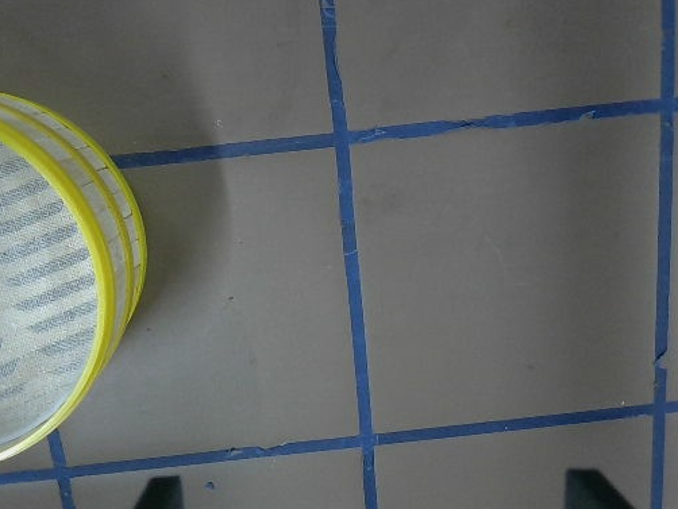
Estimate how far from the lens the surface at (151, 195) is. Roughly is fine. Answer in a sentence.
I'd estimate 18 inches.
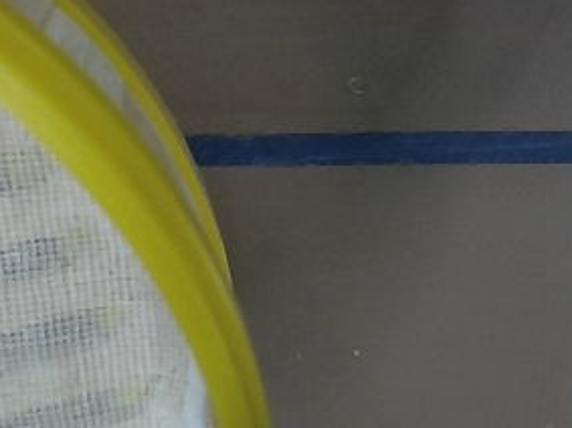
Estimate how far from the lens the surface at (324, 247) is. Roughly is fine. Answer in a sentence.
I'd estimate 11 inches.
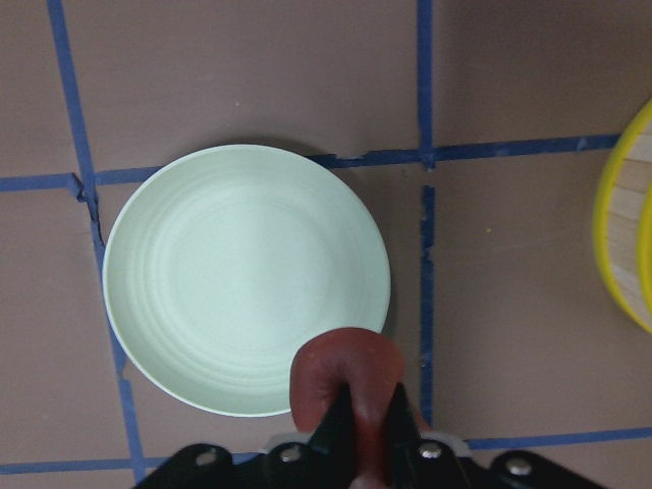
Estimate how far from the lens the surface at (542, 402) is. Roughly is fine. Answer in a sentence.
I'd estimate 15 inches.
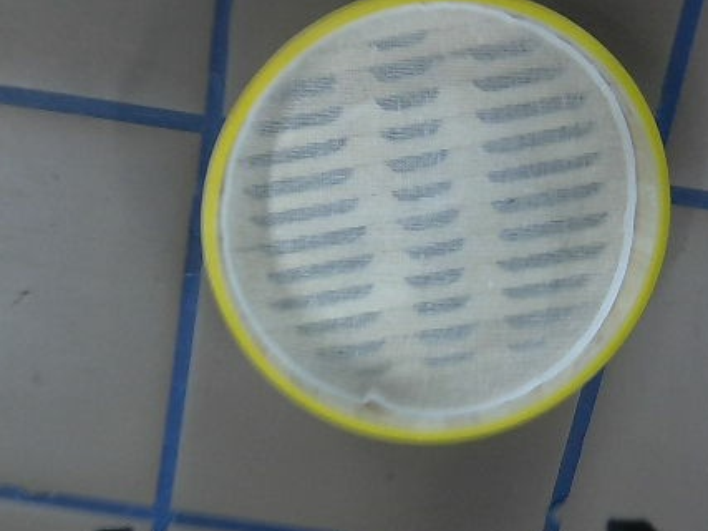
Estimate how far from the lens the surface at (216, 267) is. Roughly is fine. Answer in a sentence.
I'd estimate 15 inches.
